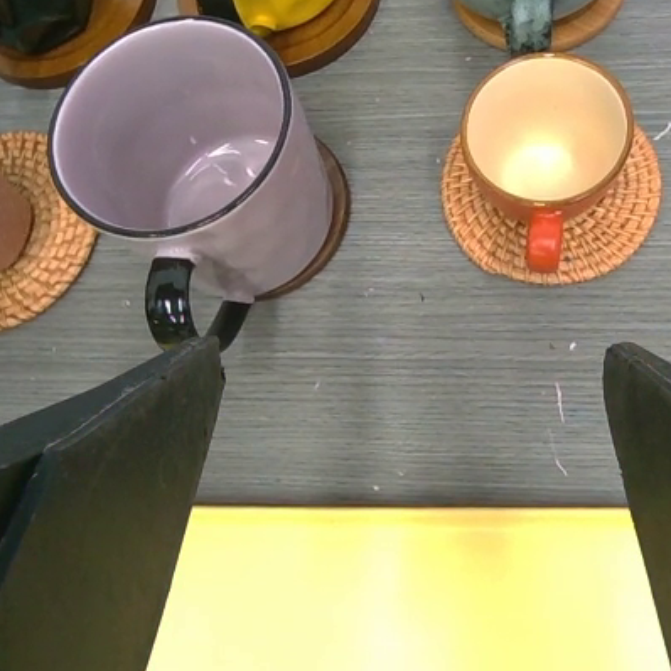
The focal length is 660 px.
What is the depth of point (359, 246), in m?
0.311
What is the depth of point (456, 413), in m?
0.284
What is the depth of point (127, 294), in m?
0.317
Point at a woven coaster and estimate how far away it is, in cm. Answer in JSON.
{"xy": [602, 238], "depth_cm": 29.3}
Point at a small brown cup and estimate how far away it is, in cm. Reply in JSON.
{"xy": [550, 120], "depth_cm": 25.4}
